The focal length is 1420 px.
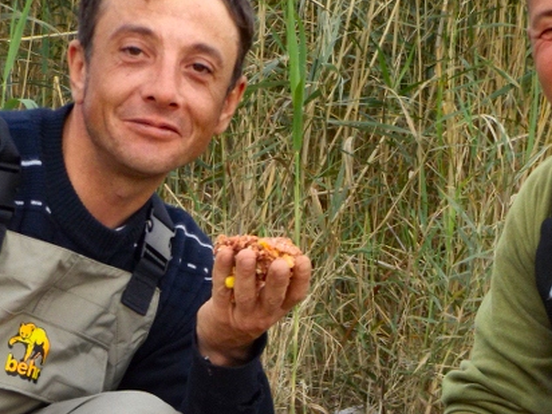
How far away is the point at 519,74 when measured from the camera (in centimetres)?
461

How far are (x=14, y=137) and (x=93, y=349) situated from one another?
15.5 inches

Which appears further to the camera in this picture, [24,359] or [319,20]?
[319,20]

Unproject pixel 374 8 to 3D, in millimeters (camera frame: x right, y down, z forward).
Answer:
(308, -618, 4505)

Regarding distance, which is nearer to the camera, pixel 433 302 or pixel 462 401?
pixel 462 401

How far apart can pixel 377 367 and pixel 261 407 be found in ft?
7.43

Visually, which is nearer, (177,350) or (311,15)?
(177,350)

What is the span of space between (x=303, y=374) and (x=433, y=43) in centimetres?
117

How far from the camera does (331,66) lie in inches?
179

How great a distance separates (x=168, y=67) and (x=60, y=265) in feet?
1.35

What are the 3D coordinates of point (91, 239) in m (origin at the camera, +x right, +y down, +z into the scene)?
(-0.32, 0.06, 2.47)

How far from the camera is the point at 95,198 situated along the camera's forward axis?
8.26 feet

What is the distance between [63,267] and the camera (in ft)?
7.98

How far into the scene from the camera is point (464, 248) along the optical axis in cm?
445

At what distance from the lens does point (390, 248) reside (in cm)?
475

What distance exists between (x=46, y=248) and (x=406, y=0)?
2.60 meters

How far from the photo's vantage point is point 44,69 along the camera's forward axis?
467 cm

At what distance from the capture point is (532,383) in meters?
2.78

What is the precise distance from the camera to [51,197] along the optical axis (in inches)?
97.0

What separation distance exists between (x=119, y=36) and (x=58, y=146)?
237 millimetres

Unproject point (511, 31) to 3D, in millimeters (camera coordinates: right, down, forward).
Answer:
(765, -569, 4671)
